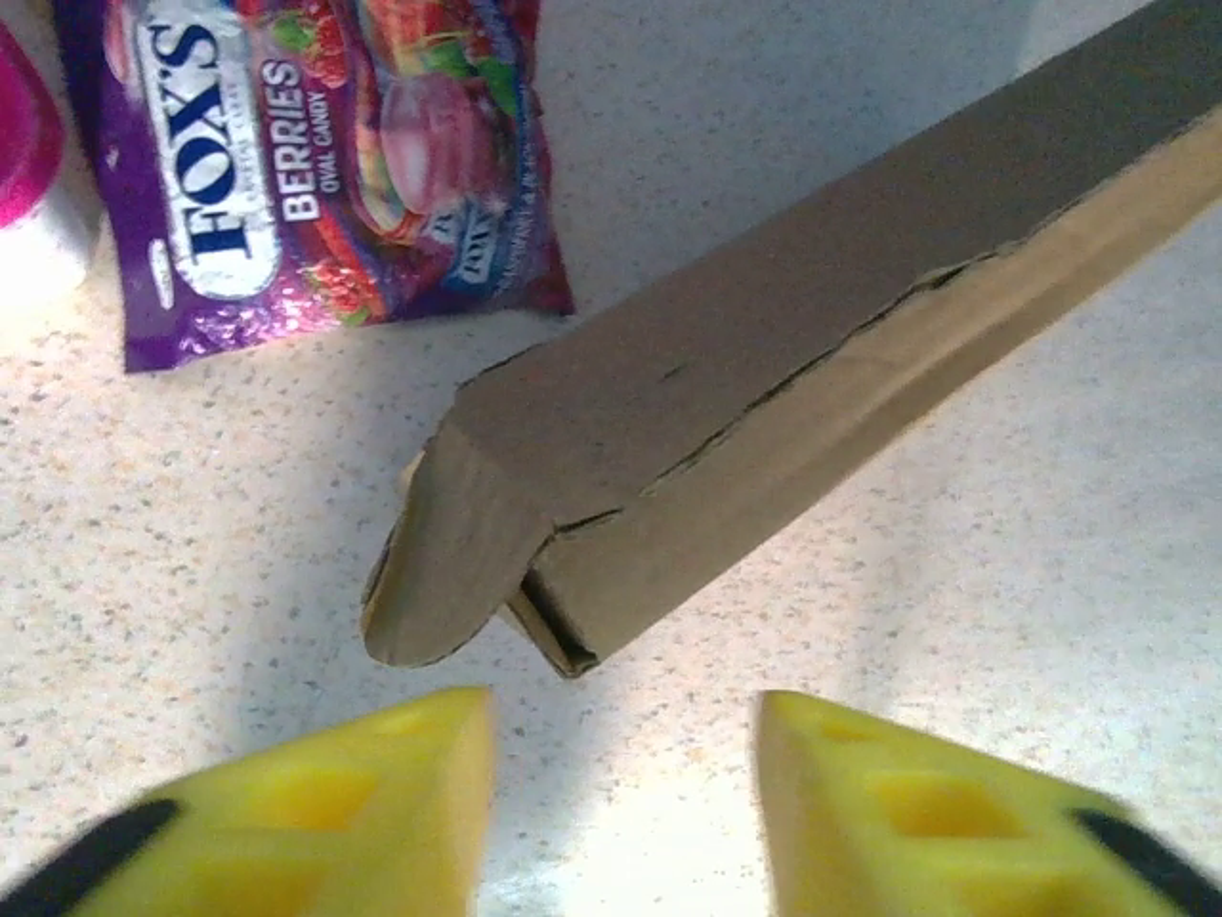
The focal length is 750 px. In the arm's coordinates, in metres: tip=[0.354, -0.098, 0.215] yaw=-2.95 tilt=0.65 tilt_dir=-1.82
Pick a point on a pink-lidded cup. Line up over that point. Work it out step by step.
Pink-lidded cup: pixel (44, 228)
Going straight down, the gripper lands at: (459, 598)
Error right in the image ≈ -0.125 m
Error up in the image ≈ 0.110 m
Image right, in the arm's axes = (cos(yaw), sin(yaw)) = (cos(-2.95), sin(-2.95)) = (-0.982, -0.190)
Image up, in the arm's axes = (-sin(yaw), cos(yaw)) = (0.190, -0.982)
Move = error right × image right + error up × image up = -0.125 × (-0.982, -0.190) + 0.110 × (0.190, -0.982) = (0.144, -0.084) m
New position = tip + move = (0.354, -0.098) + (0.144, -0.084) = (0.498, -0.182) m
Distance to move = √(0.144² + (-0.084)²) = 0.167 m
Lined up before the move (within 0.02 m)? 0.167 ≥ 0.02, so no
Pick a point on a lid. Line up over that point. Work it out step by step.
Lid: pixel (31, 138)
Going straight down, the gripper lands at: (459, 598)
Error right in the image ≈ -0.111 m
Error up in the image ≈ 0.115 m
Image right, in the arm's axes = (cos(yaw), sin(yaw)) = (cos(-2.95), sin(-2.95)) = (-0.982, -0.190)
Image up, in the arm's axes = (-sin(yaw), cos(yaw)) = (0.190, -0.982)
Move = error right × image right + error up × image up = -0.111 × (-0.982, -0.190) + 0.115 × (0.190, -0.982) = (0.131, -0.092) m
New position = tip + move = (0.354, -0.098) + (0.131, -0.092) = (0.485, -0.190) m
Distance to move = √(0.131² + (-0.092)²) = 0.160 m
Lined up before the move (within 0.02 m)? 0.160 ≥ 0.02, so no
